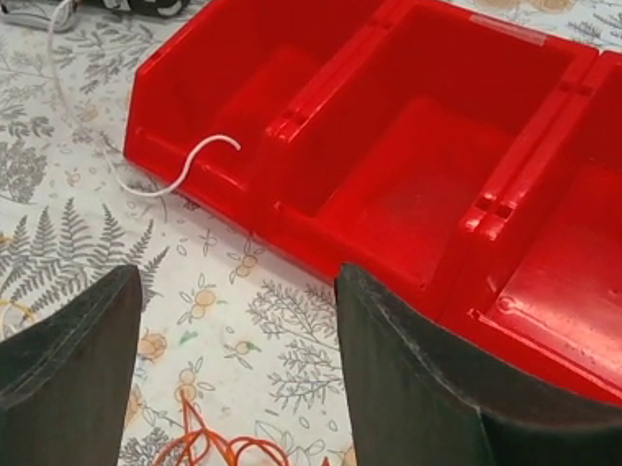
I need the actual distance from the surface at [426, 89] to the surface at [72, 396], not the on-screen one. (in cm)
~39.6 centimeters
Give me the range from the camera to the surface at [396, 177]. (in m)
~0.428 meters
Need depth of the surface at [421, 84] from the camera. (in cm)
~44.7 centimeters
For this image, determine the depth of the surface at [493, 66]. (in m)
~0.398 meters
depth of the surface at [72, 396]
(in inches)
~3.5 inches
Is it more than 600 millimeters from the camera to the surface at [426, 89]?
no
